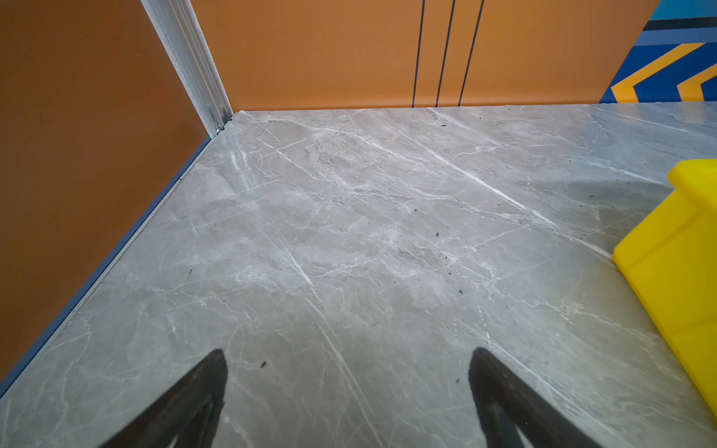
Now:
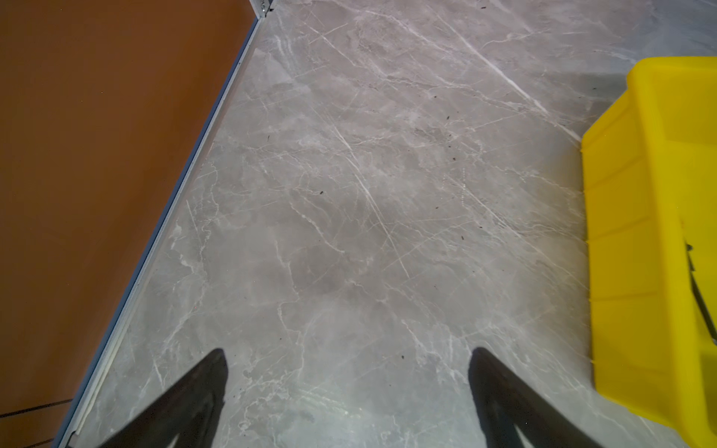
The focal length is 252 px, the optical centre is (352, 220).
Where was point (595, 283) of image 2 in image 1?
out of view
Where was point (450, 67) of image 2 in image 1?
[426, 178]
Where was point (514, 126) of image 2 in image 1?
[523, 242]
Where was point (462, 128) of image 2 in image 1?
[459, 248]
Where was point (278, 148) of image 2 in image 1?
[201, 288]
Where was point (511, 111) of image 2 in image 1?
[512, 224]
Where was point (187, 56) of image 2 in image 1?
[99, 171]
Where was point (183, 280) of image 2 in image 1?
out of view
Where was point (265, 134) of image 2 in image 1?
[186, 268]
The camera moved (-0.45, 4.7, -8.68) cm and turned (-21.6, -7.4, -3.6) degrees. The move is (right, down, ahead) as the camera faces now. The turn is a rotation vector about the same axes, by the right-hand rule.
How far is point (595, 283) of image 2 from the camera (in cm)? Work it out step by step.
In image 1: out of view, so can't triangulate
Depth ≈ 20.1 cm
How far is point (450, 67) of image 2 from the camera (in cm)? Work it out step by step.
In image 1: (426, 178)
Lens distortion: small, but non-square pixels can throw off triangulation
Depth ≈ 31.7 cm
